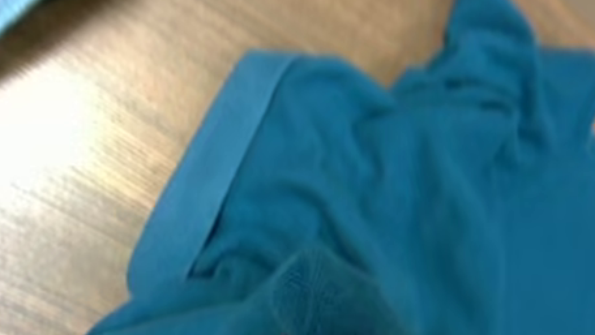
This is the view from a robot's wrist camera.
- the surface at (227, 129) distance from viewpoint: 10.6 in.
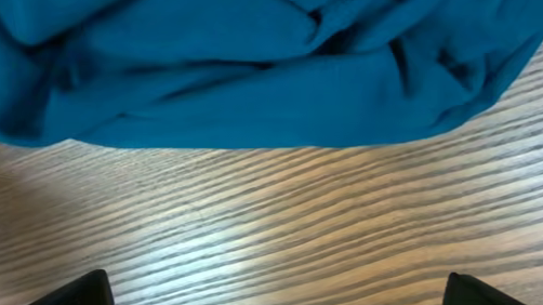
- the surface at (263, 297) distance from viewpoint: 9.3 in.
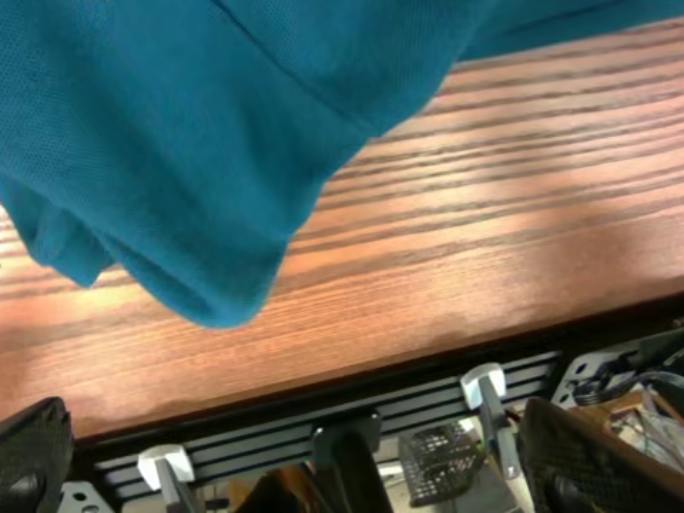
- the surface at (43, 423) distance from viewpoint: 3.1 in.
